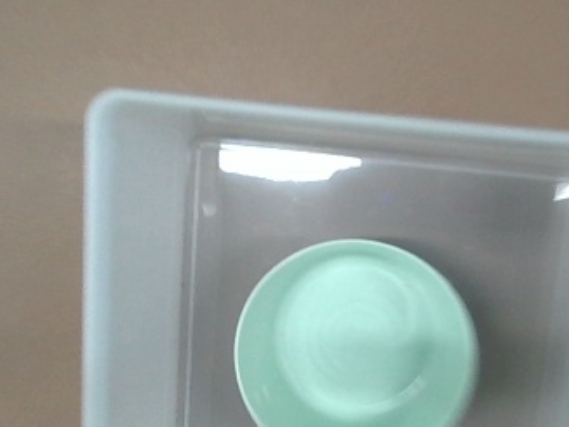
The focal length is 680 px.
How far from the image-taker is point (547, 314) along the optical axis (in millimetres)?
360

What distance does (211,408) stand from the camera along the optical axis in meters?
0.394

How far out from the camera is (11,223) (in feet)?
1.332

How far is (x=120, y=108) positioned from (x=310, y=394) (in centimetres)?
18.9

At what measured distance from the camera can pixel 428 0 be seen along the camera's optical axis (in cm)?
36.3

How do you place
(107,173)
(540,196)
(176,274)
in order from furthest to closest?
1. (176,274)
2. (540,196)
3. (107,173)

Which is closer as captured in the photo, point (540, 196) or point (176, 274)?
point (540, 196)

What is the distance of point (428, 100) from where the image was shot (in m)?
0.365

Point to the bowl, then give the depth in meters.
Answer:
(355, 354), 0.378 meters

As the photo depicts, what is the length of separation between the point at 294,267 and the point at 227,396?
8.7 centimetres

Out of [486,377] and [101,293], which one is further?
[486,377]

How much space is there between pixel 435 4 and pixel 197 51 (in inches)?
5.10

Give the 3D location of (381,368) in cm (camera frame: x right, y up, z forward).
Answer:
(5.6, -8.9, 37.6)

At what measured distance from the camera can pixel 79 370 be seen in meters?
0.406

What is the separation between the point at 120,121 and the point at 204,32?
103 millimetres

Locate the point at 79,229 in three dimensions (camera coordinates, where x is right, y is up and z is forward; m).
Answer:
(-0.113, -0.010, 0.401)

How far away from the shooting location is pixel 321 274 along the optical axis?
37.9 centimetres

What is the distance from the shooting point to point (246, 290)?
15.23 inches
